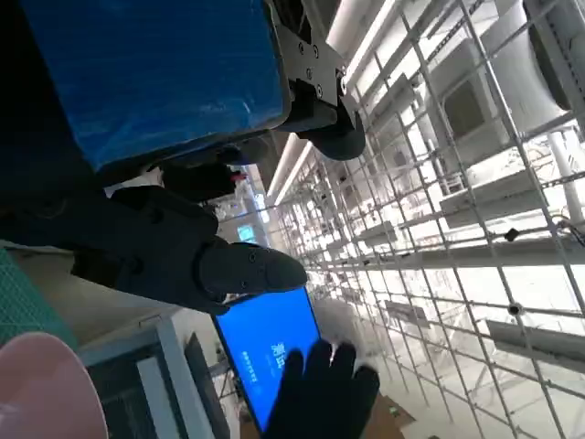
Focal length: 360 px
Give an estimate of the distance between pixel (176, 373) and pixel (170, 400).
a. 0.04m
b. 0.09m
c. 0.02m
b
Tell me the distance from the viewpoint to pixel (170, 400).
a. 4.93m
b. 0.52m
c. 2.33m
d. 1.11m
d
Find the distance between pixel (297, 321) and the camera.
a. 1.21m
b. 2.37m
a
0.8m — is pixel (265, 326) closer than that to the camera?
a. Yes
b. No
b
